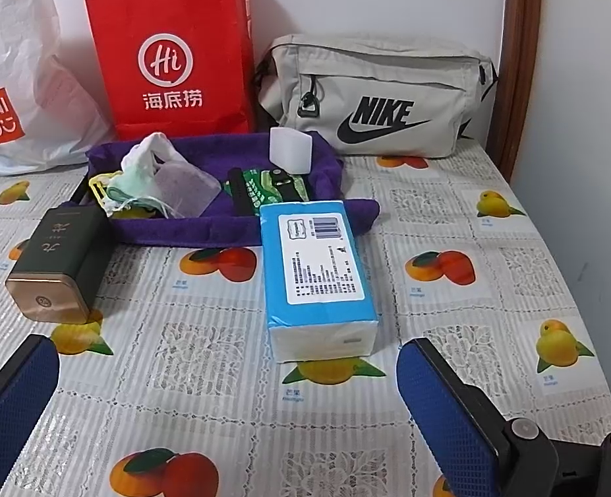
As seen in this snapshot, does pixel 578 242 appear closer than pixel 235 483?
No

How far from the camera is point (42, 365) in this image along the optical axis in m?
0.089

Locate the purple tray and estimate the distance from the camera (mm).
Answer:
(194, 230), 436 mm

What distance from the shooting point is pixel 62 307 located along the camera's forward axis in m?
0.340

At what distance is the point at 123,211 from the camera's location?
449 mm

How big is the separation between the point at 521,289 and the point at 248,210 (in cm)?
33.4

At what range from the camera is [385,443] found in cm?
28.9

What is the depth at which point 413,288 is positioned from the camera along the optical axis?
41.6 centimetres

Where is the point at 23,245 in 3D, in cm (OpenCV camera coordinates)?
(-36.6, 0.0, 43.9)

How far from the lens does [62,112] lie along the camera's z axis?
516mm

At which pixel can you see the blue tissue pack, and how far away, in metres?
(316, 273), 0.348 metres

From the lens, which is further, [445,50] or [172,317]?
[445,50]

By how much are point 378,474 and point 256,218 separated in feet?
0.940

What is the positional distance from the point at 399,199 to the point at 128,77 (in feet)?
1.441

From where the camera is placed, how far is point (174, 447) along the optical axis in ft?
0.911

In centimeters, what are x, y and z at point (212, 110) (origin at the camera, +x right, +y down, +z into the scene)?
(-13.7, -20.9, 57.9)

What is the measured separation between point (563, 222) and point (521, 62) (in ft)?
0.979

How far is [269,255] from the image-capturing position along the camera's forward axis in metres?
0.365

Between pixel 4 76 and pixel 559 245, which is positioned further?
pixel 559 245
